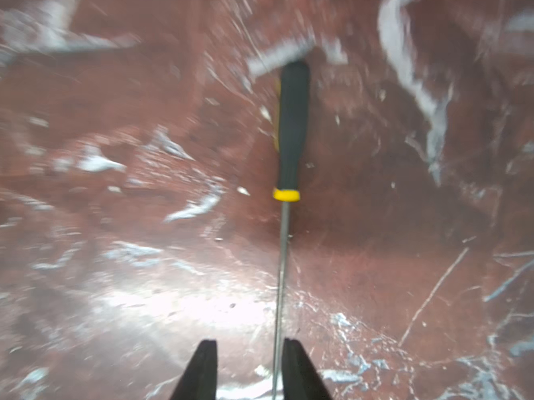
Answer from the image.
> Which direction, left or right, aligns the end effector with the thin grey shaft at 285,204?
right
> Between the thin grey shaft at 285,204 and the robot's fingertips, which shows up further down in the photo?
the robot's fingertips
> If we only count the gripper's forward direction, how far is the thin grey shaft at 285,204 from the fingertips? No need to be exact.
0.06m
